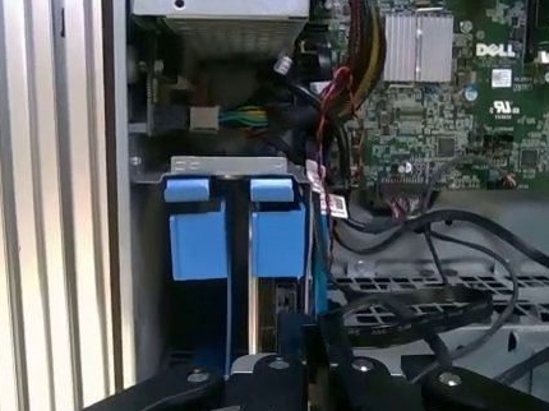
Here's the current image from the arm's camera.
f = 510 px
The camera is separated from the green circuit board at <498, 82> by 0.332m.
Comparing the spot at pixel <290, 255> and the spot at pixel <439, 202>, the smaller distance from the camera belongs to the spot at pixel <290, 255>.
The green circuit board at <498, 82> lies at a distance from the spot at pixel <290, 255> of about 0.219m.
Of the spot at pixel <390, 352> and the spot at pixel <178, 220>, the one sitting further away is the spot at pixel <390, 352>.
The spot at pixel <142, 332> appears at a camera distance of 0.222m.
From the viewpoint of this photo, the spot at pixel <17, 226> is 0.337m away.
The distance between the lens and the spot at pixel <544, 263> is 0.338m.
